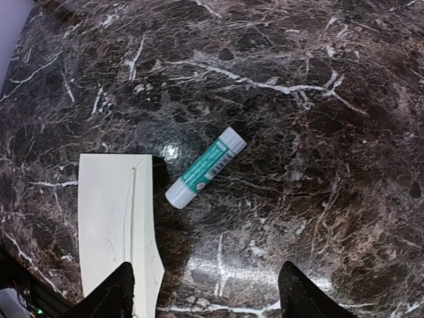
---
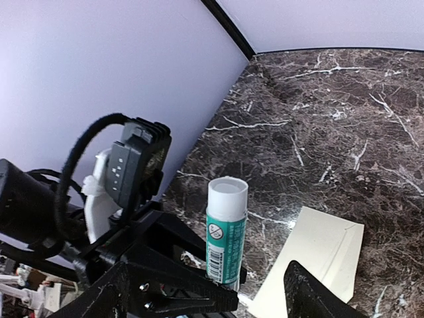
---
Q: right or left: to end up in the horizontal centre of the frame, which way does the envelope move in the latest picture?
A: Left
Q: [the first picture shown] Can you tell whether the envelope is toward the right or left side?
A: Left
